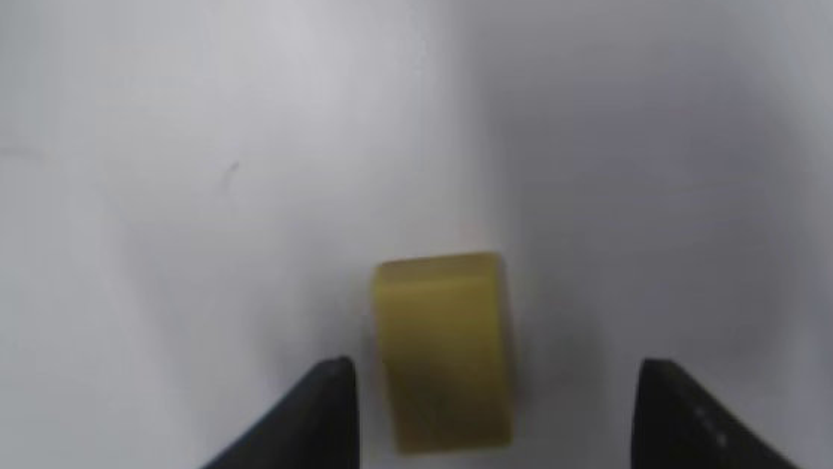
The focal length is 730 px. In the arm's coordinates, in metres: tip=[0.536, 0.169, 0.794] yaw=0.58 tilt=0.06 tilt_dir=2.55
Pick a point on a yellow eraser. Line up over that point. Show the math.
Yellow eraser: pixel (439, 306)
Spot straight below the gripper: (493, 382)
Error right in the picture ≈ -0.009 m
Error up in the picture ≈ 0.013 m
Picture right, in the arm's axes = (cos(yaw), sin(yaw)) = (cos(0.58), sin(0.58)) = (0.836, 0.548)
Picture up, in the arm's axes = (-sin(yaw), cos(yaw)) = (-0.548, 0.836)
Move = error right × picture right + error up × picture up = -0.009 × (0.836, 0.548) + 0.013 × (-0.548, 0.836) = (-0.015, 0.006) m
Target = tip + move = (0.536, 0.169) + (-0.015, 0.006) = (0.521, 0.175) m
Length of the move = √((-0.015)² + 0.006²) = 0.016 m
Lined up before moving (within 0.02 m)? 0.016 < 0.02, so yes
